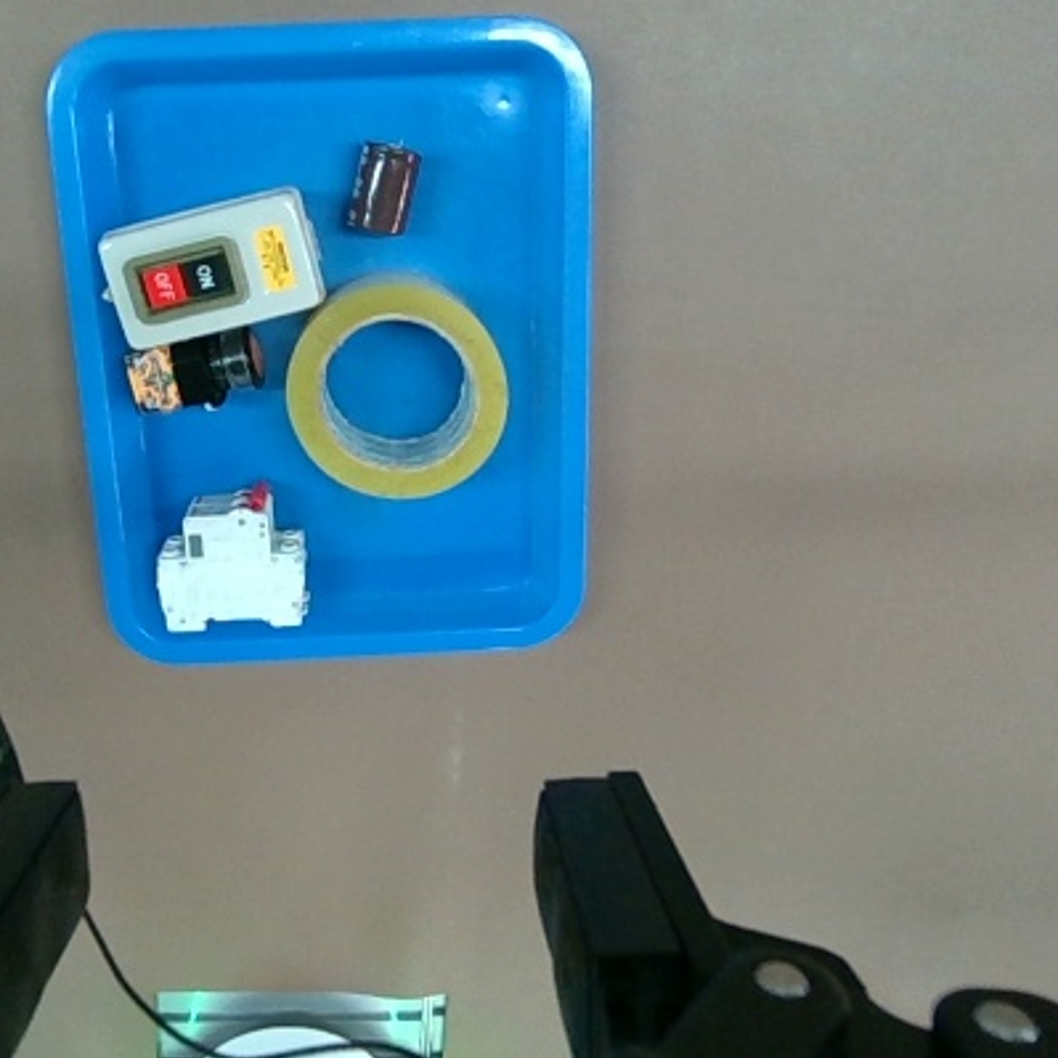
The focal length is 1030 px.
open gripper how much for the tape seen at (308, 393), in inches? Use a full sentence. Side to side, the width of the tape seen at (308, 393) is about 4.3 inches.
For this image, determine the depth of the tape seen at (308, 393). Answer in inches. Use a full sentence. In camera coordinates, the tape seen at (308, 393) has a depth of 20.3 inches.
